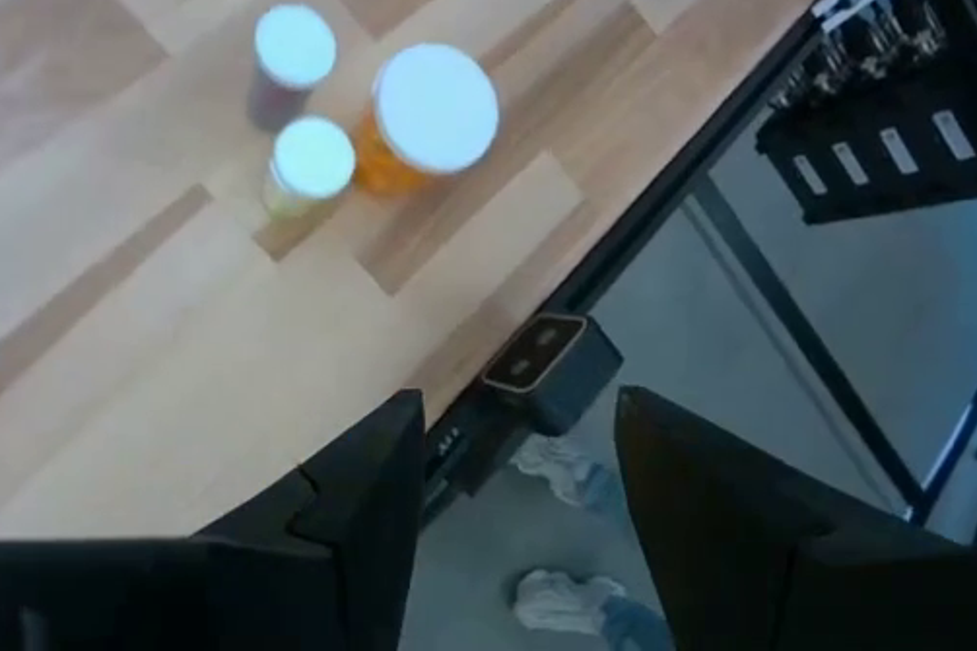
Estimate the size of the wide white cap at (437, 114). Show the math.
Actual size ≈ 4.5 cm
Edges: (437, 45), (437, 171)
Size in the image = 171 - 45 = 126 px
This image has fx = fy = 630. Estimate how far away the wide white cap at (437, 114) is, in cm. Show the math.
Distance = focal length * actual size / size in the image = 630 * 4.5 / 126 = 22.5 cm
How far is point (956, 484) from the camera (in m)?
1.759
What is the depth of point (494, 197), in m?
0.302
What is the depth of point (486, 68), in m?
0.303
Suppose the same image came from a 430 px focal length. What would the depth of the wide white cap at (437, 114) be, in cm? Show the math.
Distance = focal length * actual size / size in the image = 430 * 4.5 / 126 = 15.4 cm
